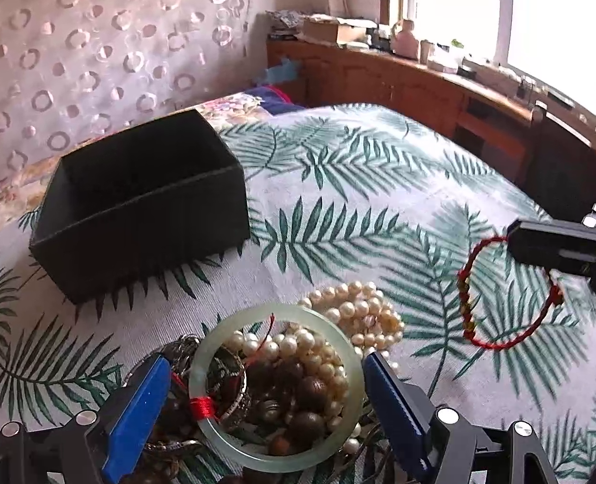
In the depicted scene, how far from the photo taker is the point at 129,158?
21.4 centimetres

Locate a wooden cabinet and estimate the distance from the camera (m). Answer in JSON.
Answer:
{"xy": [411, 81], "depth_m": 1.151}

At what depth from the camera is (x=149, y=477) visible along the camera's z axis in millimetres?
77

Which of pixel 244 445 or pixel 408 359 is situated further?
pixel 408 359

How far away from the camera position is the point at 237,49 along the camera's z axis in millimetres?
1724

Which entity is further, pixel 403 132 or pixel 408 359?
pixel 403 132

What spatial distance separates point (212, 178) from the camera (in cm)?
14.2

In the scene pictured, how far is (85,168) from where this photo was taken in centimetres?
19.6

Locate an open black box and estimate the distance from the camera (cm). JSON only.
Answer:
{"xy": [140, 204], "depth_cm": 13.0}

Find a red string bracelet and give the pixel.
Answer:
(506, 297)

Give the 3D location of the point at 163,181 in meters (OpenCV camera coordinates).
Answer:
(-0.113, -0.055, 0.229)

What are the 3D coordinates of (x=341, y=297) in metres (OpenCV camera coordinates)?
(0.023, 0.029, 0.151)

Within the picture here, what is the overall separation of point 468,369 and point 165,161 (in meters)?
0.272

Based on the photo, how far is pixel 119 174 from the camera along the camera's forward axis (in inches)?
8.45

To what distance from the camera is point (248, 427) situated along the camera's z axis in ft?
0.354

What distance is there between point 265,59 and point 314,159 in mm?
2100

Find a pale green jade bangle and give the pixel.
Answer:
(275, 387)

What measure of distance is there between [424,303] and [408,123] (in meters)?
0.295

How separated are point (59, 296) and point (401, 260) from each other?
0.768ft

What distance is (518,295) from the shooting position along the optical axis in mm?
165

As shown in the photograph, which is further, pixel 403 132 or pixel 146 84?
pixel 146 84
